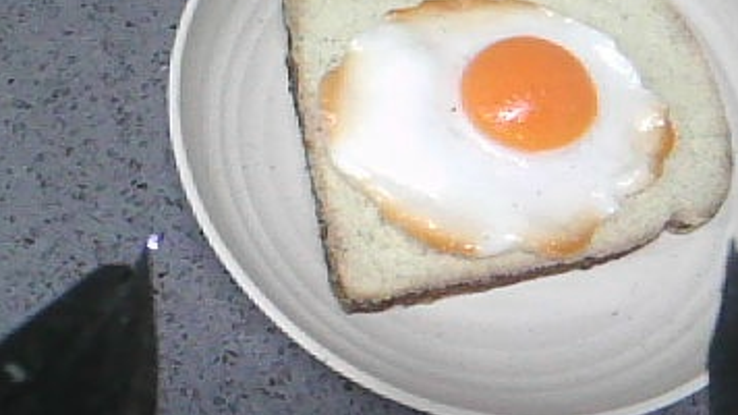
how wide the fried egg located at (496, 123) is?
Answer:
about 0.09 m
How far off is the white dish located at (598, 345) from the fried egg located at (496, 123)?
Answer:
about 0.07 m
